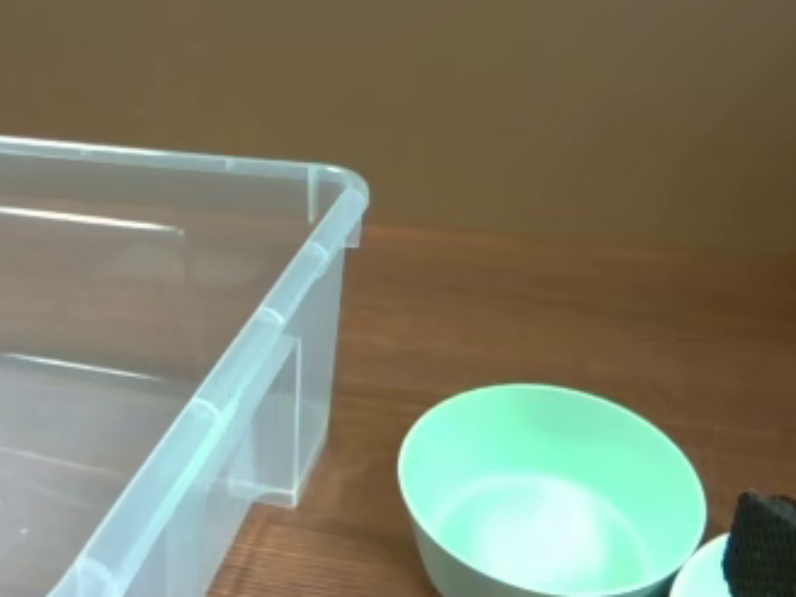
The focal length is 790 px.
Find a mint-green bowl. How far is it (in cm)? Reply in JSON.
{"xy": [549, 484], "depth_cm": 36.3}
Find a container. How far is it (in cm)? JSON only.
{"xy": [3, 316], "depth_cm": 45.0}
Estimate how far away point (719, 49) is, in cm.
55.1
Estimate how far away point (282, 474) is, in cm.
35.2
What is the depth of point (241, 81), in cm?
61.1
